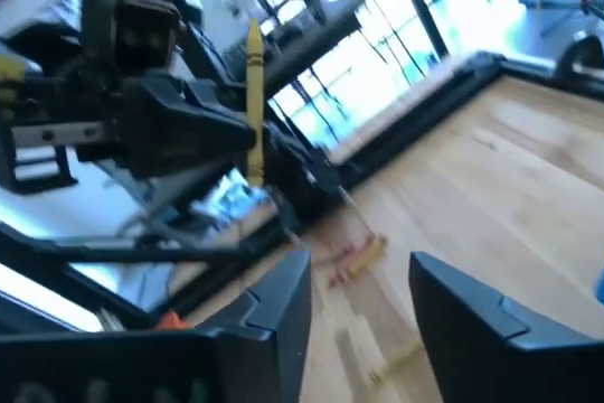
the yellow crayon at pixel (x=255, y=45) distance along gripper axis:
128 millimeters
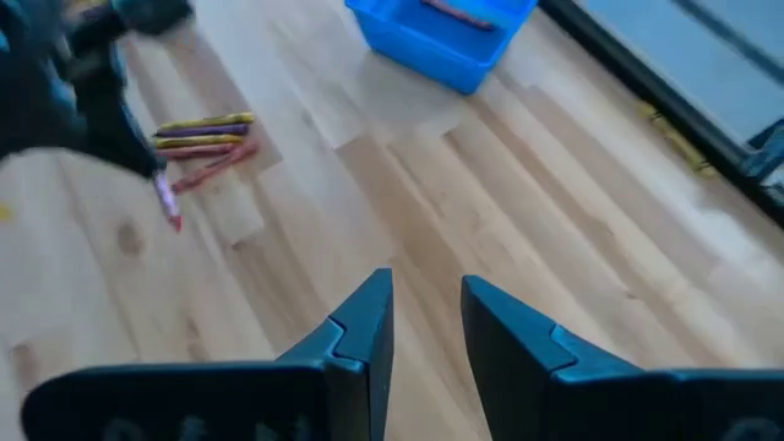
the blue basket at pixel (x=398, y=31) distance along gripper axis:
298 millimeters
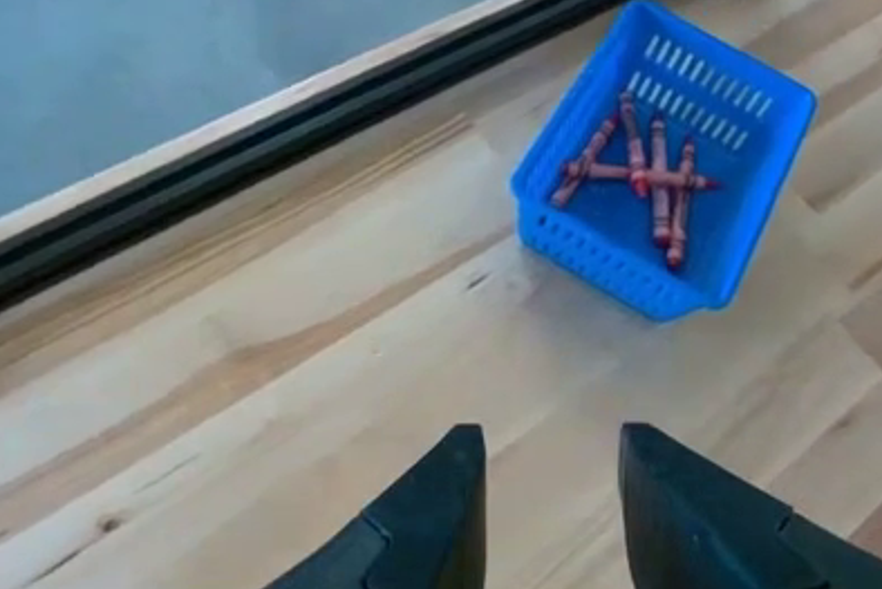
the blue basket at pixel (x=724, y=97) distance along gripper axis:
332 millimeters
